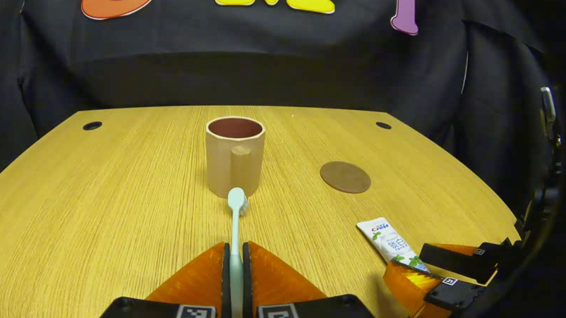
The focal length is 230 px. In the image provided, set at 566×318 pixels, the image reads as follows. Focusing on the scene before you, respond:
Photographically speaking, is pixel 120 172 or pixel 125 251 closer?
pixel 125 251

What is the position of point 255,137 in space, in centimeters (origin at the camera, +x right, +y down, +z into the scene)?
(-2.9, -2.7, 24.2)

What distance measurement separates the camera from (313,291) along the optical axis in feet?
0.298

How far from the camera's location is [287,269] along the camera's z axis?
0.376 feet

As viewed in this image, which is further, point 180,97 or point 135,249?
point 180,97

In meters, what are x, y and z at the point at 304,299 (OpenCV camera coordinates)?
(0.014, 0.071, 0.084)

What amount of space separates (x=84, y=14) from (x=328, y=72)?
76.1 cm

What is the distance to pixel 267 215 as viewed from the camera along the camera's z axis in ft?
0.868

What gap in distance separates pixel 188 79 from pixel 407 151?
0.594 m

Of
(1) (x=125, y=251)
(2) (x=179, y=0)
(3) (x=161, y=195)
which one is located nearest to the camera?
(1) (x=125, y=251)

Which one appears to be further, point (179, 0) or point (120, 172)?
point (179, 0)

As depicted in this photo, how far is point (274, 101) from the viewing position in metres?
0.638

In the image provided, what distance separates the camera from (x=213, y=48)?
19.96 inches

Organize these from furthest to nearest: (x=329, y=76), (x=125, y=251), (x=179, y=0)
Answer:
(x=329, y=76) → (x=179, y=0) → (x=125, y=251)

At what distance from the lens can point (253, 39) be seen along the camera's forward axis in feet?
1.717

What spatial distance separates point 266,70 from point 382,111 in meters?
0.440

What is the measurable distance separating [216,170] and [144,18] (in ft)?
1.771

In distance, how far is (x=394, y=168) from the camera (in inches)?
16.05

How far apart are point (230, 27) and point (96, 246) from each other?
61.1 centimetres

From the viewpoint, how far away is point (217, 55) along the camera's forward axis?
51.9 cm

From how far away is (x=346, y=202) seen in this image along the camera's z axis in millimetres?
308

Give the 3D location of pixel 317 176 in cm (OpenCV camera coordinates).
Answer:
(5.6, 3.1, 35.4)

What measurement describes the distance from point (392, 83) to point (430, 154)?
0.332 meters
